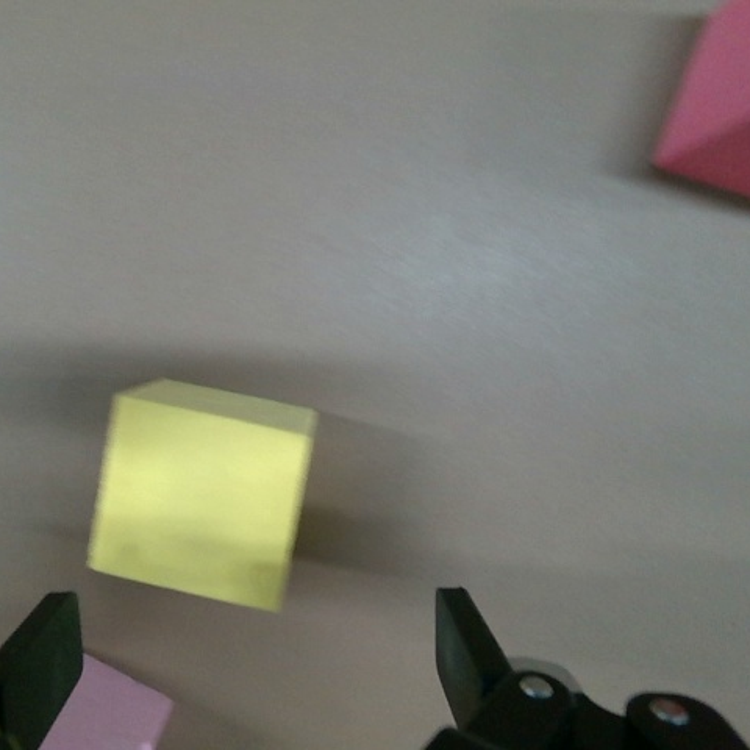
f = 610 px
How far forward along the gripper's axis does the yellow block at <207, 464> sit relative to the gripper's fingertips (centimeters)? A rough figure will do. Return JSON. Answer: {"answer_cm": 3}
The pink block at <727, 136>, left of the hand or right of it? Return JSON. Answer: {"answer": "right"}
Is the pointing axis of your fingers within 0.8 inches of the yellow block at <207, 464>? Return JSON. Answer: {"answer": false}
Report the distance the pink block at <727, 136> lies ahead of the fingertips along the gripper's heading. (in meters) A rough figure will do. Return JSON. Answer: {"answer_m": 0.04}
